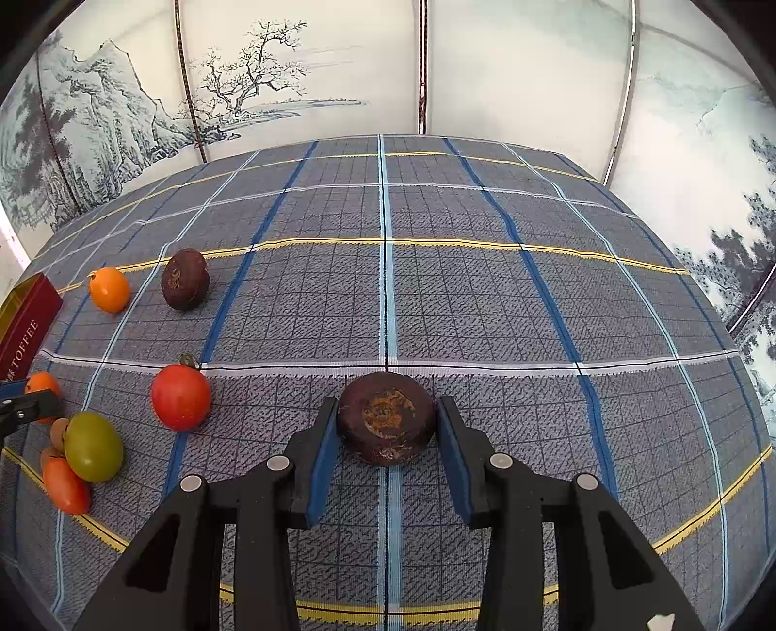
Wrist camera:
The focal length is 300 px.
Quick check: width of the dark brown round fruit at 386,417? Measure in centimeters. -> 3.6
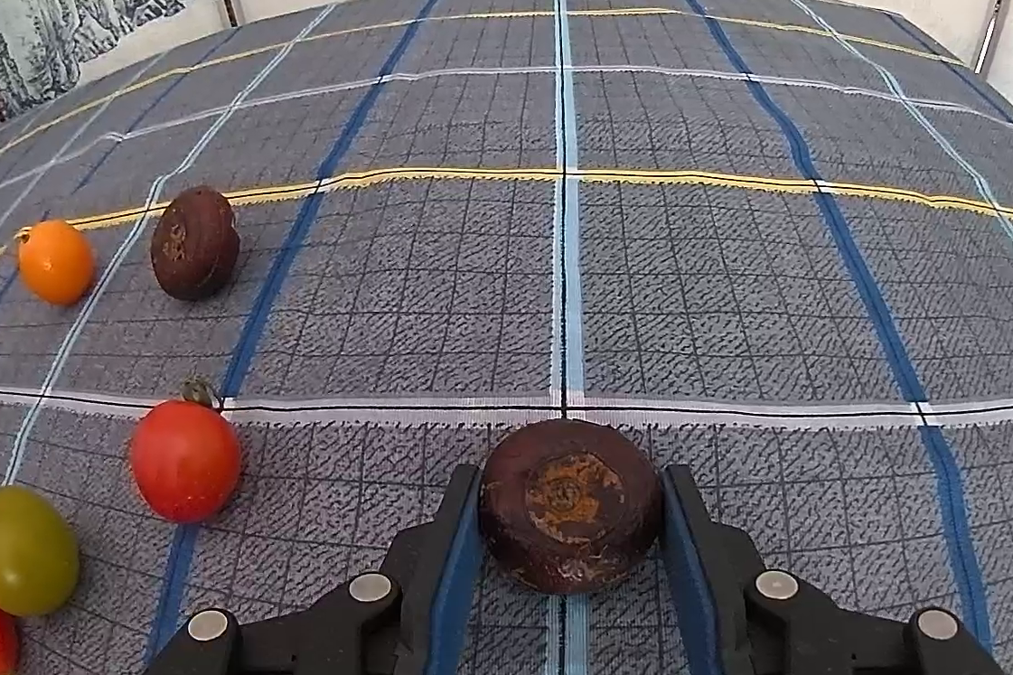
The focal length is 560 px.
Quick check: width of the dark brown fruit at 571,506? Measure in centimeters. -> 3.6
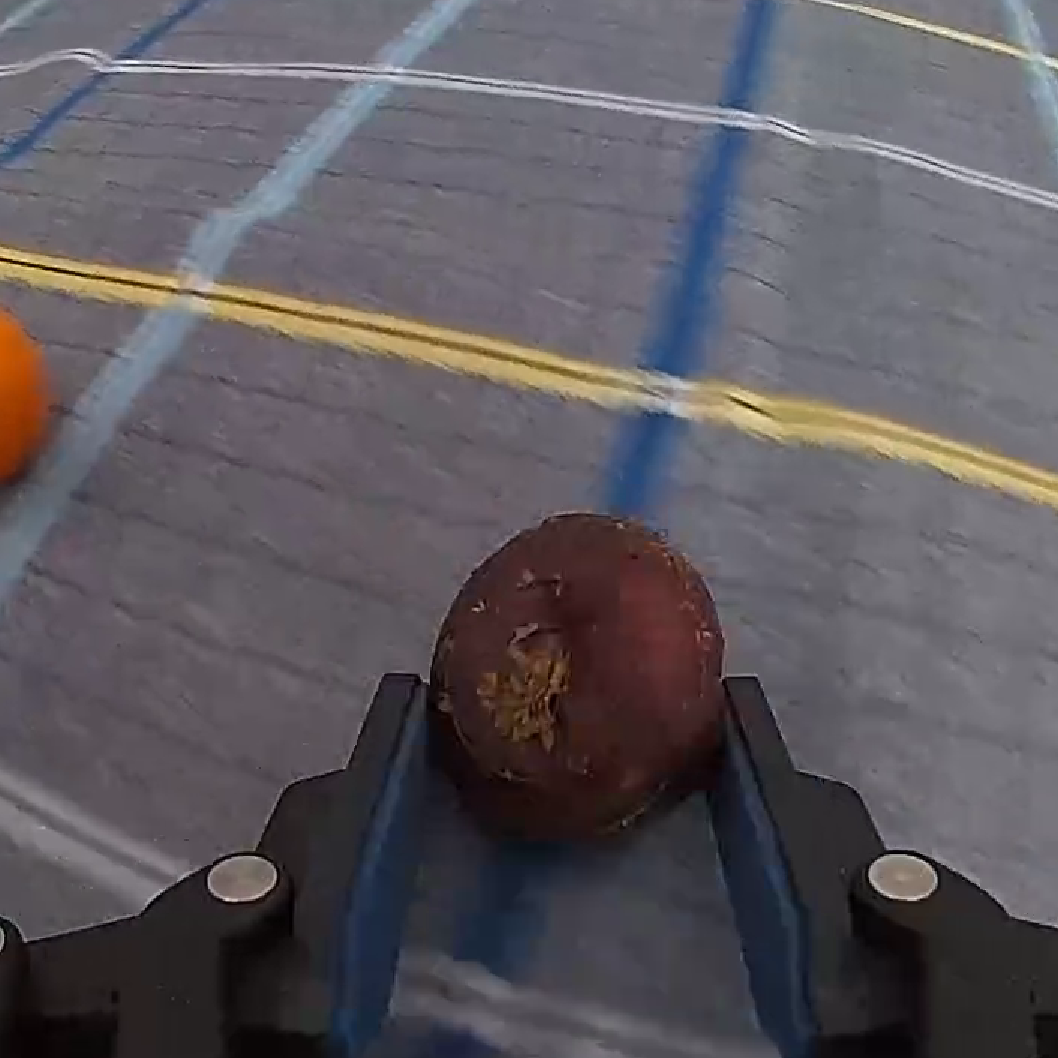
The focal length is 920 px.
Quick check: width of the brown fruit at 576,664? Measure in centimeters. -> 3.6
